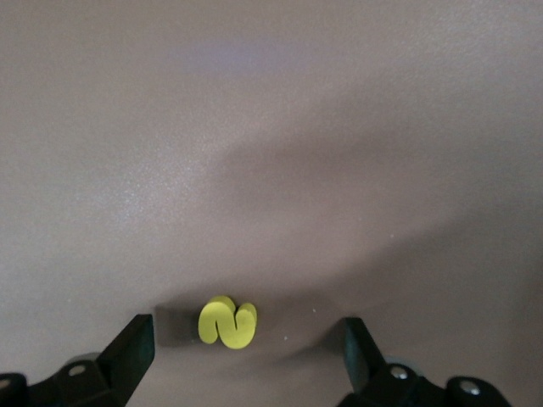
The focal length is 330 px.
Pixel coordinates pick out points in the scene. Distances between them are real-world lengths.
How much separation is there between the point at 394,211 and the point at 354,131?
3.7 cm

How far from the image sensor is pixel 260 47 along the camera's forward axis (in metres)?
0.133

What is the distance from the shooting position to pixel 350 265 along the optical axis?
141 millimetres

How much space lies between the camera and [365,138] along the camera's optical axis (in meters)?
0.134

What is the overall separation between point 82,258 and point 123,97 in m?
0.076

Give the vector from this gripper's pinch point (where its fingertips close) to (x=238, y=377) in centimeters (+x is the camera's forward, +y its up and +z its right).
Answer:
(-1.2, -2.1, -0.5)

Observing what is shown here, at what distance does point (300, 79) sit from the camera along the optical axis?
133 millimetres

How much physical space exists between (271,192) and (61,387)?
0.319ft

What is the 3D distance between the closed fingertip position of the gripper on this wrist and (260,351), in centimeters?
1.7

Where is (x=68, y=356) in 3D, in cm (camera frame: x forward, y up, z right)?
(15.8, -7.4, -10.0)

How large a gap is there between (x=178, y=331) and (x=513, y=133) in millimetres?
166

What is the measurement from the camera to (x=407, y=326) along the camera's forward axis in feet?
0.466

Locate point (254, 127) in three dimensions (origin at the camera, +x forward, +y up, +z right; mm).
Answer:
(137, 32, -8)

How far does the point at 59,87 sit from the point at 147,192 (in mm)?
60

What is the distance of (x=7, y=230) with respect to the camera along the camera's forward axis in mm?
153

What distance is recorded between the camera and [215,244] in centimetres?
14.5

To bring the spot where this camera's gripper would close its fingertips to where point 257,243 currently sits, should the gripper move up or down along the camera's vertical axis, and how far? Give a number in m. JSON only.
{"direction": "up", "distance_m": 0.043}

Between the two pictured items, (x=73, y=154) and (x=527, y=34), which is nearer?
(x=527, y=34)

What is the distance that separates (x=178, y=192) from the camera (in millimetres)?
144

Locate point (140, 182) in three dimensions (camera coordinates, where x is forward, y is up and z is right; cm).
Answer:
(14.5, 1.0, -5.9)

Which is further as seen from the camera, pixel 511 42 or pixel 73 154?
pixel 73 154

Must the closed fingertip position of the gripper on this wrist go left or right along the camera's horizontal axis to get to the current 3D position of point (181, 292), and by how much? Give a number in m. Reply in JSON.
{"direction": "left", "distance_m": 0.031}

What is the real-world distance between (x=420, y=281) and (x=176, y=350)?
0.376ft

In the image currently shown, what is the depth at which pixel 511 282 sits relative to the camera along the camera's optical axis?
136 millimetres
